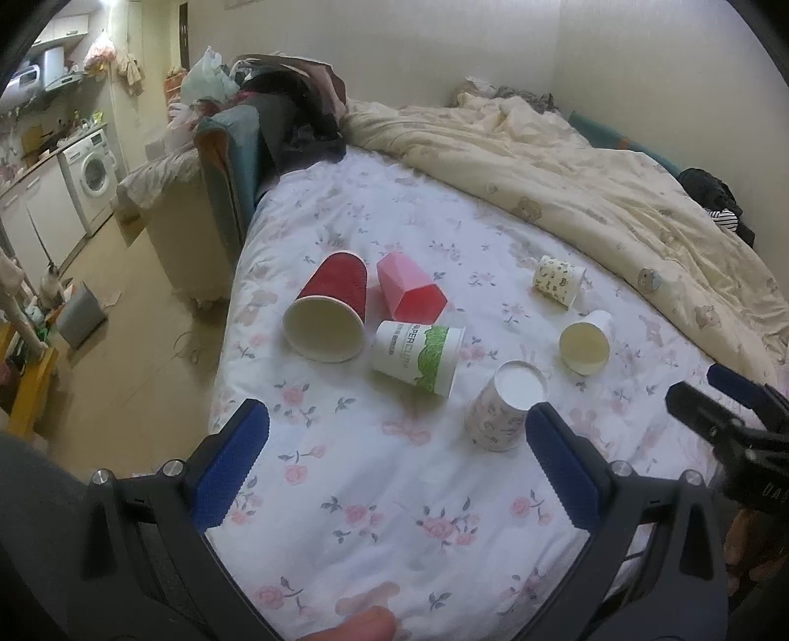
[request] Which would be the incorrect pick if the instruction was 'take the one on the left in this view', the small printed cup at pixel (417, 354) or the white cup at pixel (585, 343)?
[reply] the white cup
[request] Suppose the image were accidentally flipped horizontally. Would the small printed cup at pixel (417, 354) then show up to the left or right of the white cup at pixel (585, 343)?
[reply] right
